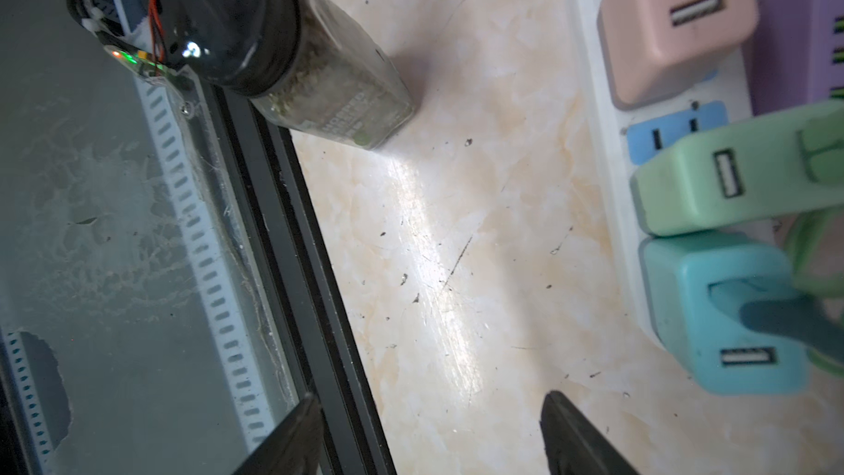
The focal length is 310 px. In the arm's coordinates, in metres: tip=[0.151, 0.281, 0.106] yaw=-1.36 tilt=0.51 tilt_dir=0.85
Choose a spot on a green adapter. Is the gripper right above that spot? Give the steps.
Green adapter: pixel (790, 161)
Spot straight below the gripper: (479, 311)
Error right in the image ≈ 0.092 m
Error up in the image ≈ 0.068 m
Image right, in the arm's axes = (cos(yaw), sin(yaw)) = (cos(-1.36), sin(-1.36)) = (0.209, -0.978)
Image up, in the arm's axes = (-sin(yaw), cos(yaw)) = (0.978, 0.209)
Move = error right × image right + error up × image up = 0.092 × (0.209, -0.978) + 0.068 × (0.978, 0.209) = (0.086, -0.076) m
Goal = tip + move = (0.151, 0.281) + (0.086, -0.076) = (0.237, 0.205) m
Distance to move = √(0.086² + (-0.076)²) = 0.115 m
Lined up (within 0.02 m)? 0.115 ≥ 0.02, so no
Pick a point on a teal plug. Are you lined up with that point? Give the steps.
Teal plug: pixel (737, 361)
Spot straight below the gripper: (479, 311)
Error right in the image ≈ 0.084 m
Error up in the image ≈ 0.017 m, after correcting for the viewing angle (in raw pixels, the point is below the landing spot)
Image right, in the arm's axes = (cos(yaw), sin(yaw)) = (cos(-1.36), sin(-1.36)) = (0.209, -0.978)
Image up, in the arm's axes = (-sin(yaw), cos(yaw)) = (0.978, 0.209)
Move = error right × image right + error up × image up = 0.084 × (0.209, -0.978) + 0.017 × (0.978, 0.209) = (0.034, -0.079) m
Goal = tip + move = (0.151, 0.281) + (0.034, -0.079) = (0.185, 0.202) m
Distance to move = √(0.034² + (-0.079)²) = 0.086 m
Lined up (within 0.02 m)? 0.086 ≥ 0.02, so no
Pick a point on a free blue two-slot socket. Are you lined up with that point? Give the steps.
Free blue two-slot socket: pixel (651, 136)
Spot straight below the gripper: (479, 311)
Error right in the image ≈ 0.075 m
Error up in the image ≈ 0.085 m
Image right, in the arm's axes = (cos(yaw), sin(yaw)) = (cos(-1.36), sin(-1.36)) = (0.209, -0.978)
Image up, in the arm's axes = (-sin(yaw), cos(yaw)) = (0.978, 0.209)
Move = error right × image right + error up × image up = 0.075 × (0.209, -0.978) + 0.085 × (0.978, 0.209) = (0.099, -0.056) m
Goal = tip + move = (0.151, 0.281) + (0.099, -0.056) = (0.250, 0.225) m
Distance to move = √(0.099² + (-0.056)²) = 0.114 m
Lined up (within 0.02 m)? 0.114 ≥ 0.02, so no
